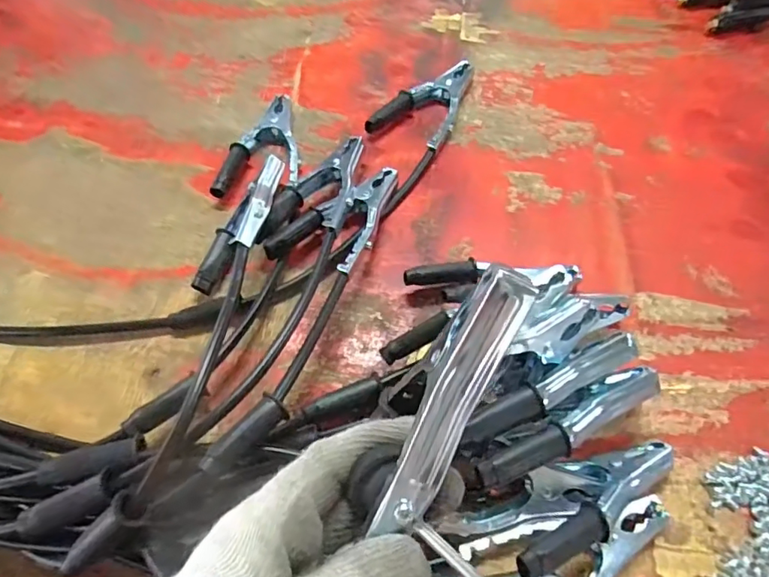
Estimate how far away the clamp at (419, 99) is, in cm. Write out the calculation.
Edge pixels: (373, 134), (465, 59)
True span ≈ 13.0 cm
Span in pixels = √((465 - 373)² + (134 - 59)²) = 119 px
Focal length ≈ 530 px
Distance from the camera = focal length · true span / span in pixels = 530 · 13.0 / 119 = 57.9 cm
